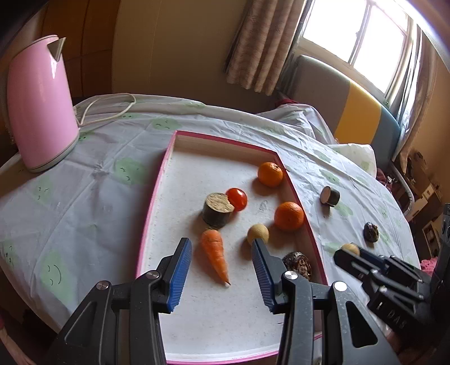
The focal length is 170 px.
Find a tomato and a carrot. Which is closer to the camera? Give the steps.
Tomato: at (237, 198), depth ≈ 20.8 cm
Carrot: at (215, 254), depth ≈ 16.0 cm
Compare the depths: 16.0 < 20.8
Answer: carrot
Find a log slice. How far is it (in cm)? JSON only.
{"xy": [217, 209], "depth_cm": 18.4}
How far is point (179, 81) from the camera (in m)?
1.090
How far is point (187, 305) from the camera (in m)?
0.133
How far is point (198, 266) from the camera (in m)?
0.163
